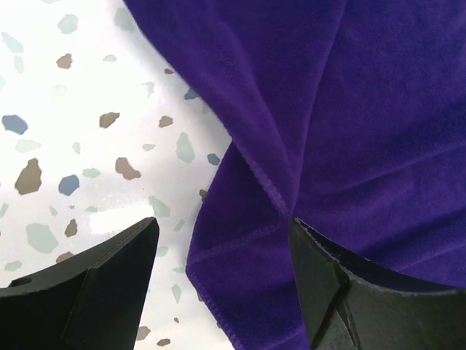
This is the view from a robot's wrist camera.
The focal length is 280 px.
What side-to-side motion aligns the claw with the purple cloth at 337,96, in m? Right by 0.08 metres.
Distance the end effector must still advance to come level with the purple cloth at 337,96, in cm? 10 centimetres.
